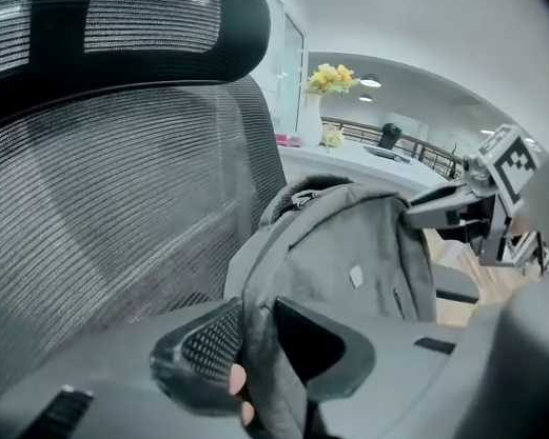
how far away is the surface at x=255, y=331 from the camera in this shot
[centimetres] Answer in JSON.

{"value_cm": 9.8}

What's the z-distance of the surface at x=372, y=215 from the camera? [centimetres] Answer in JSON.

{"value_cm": 18.1}

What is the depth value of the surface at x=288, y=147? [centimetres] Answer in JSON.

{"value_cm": 52.7}

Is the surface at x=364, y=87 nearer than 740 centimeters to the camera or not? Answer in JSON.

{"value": true}

